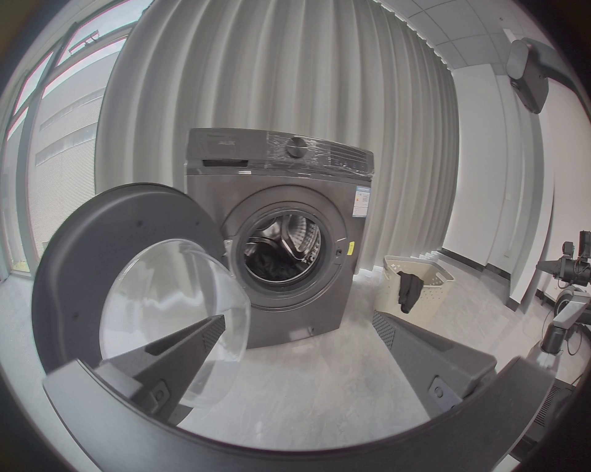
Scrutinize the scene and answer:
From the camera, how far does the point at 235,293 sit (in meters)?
0.318

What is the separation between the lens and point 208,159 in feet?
1.123

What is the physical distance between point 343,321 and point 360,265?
1.838 ft

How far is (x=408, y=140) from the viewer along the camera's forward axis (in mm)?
1032

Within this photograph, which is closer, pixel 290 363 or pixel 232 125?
pixel 290 363

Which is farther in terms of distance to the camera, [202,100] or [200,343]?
[202,100]

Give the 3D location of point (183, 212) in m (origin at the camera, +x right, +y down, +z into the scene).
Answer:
(-0.186, -0.039, 0.233)

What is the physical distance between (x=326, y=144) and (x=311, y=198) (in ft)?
0.560

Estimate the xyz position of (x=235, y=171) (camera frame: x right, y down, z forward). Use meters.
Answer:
(-0.155, -0.168, 0.381)

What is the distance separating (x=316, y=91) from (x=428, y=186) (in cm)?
138.6

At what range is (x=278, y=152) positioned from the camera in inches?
15.48

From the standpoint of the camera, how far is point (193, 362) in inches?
2.38

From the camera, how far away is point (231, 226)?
432 millimetres

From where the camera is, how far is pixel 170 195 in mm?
195

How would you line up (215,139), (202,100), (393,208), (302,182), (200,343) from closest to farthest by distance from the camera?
(200,343), (215,139), (302,182), (202,100), (393,208)

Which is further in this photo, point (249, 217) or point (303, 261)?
point (303, 261)

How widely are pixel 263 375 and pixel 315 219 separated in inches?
25.09

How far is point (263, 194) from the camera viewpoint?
0.430m

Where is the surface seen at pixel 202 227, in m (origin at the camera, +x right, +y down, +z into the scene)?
(-0.187, -0.017, 0.295)

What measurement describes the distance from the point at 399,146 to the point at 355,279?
3.795 ft

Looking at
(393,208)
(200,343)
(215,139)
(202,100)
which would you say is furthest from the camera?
(393,208)

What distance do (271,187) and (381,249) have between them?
1.293 m

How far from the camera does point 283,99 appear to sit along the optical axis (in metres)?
0.723
